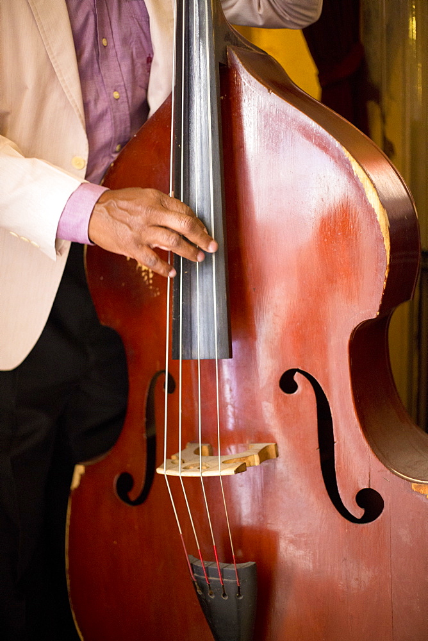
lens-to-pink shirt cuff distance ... 119.7 cm
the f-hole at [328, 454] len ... 20.7 cm
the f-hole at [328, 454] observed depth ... 110.4 cm
